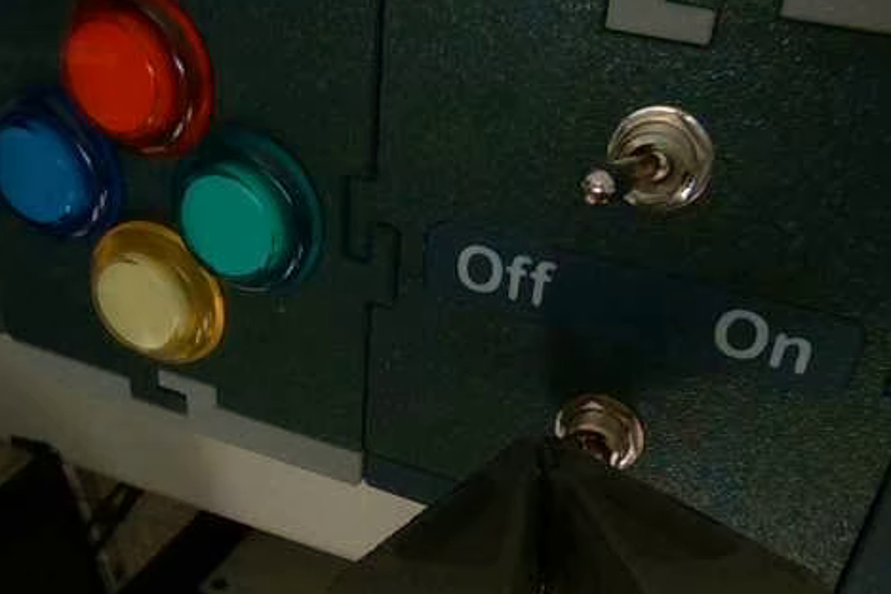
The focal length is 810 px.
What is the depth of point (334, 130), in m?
0.15
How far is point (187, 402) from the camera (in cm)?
19.5
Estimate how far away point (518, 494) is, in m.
0.11
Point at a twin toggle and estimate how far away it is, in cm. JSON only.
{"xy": [659, 160], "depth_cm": 13.1}
